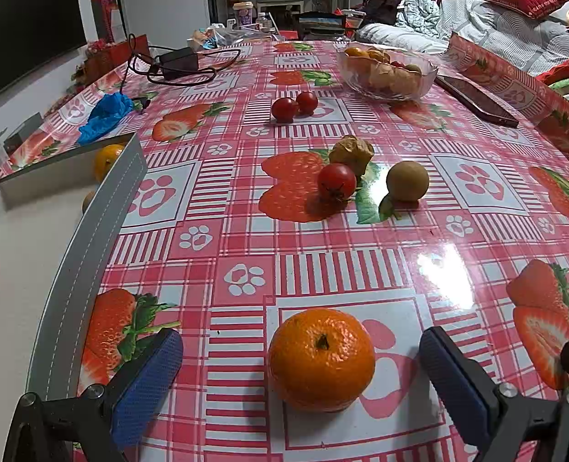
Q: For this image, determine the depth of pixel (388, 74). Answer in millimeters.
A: 249mm
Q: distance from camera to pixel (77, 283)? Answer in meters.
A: 0.110m
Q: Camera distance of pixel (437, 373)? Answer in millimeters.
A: 81mm
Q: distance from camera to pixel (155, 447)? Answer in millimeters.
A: 78mm
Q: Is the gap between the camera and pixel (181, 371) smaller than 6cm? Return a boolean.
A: false
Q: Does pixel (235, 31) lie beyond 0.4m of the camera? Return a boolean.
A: true
